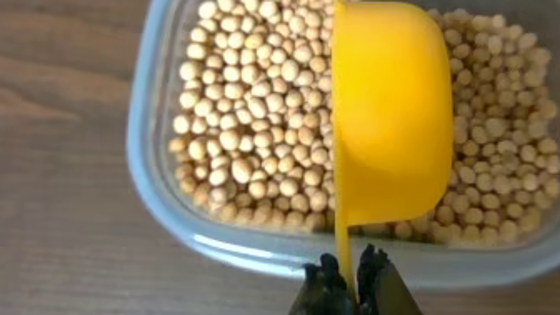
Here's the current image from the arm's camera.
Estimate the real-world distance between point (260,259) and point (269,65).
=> The distance is about 0.078 metres.
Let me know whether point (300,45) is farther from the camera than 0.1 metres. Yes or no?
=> yes
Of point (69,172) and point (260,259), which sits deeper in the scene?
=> It would be point (69,172).
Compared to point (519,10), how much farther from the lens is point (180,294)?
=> Depth difference is 0.053 metres.
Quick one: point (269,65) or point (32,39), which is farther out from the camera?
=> Point (32,39) is the farther one.
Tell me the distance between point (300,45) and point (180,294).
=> Around 0.119 metres.
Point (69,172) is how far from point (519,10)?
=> Somewhere around 0.205 metres.
